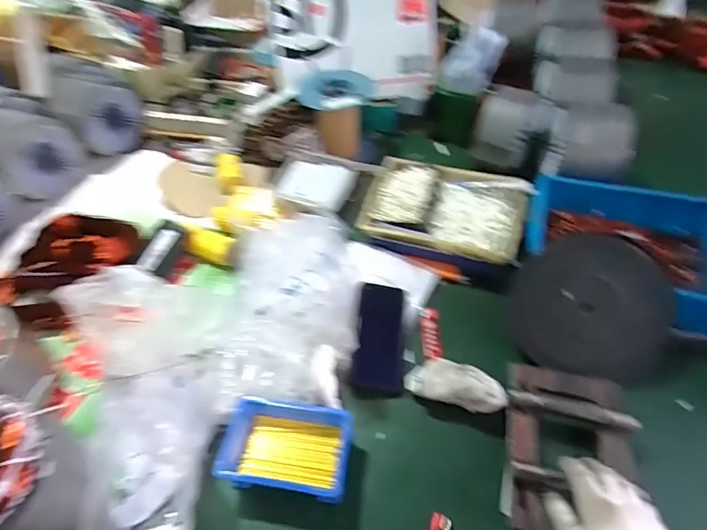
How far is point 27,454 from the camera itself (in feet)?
1.418

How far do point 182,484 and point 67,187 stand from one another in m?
0.757

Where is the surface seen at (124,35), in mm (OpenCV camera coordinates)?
(-602, -602, 1150)

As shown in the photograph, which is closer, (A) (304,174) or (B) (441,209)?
(B) (441,209)

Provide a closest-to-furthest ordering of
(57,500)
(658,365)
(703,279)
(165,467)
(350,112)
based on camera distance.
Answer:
1. (57,500)
2. (165,467)
3. (658,365)
4. (703,279)
5. (350,112)

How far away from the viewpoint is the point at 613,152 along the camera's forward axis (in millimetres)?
718

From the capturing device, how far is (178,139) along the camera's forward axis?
1041 mm

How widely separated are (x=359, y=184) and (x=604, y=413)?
0.576m

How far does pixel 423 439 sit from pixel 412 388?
0.065 m

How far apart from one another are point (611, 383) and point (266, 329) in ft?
1.587

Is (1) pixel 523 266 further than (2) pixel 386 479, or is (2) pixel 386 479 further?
(1) pixel 523 266

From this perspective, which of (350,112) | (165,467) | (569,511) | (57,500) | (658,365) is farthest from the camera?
(350,112)

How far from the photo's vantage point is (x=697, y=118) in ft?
3.827

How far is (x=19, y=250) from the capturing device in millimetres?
796

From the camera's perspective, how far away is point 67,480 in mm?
481

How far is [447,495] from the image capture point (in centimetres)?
53.5

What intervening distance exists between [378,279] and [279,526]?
1.224ft

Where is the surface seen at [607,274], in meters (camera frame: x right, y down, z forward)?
(0.337, 0.013, 0.581)

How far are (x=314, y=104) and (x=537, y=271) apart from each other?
0.519 m

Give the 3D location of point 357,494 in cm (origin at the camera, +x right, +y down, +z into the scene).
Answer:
(0.5, 28.1, 53.7)

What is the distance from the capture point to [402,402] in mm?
595

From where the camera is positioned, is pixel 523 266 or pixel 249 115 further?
pixel 249 115

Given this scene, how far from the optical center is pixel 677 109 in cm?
125.4
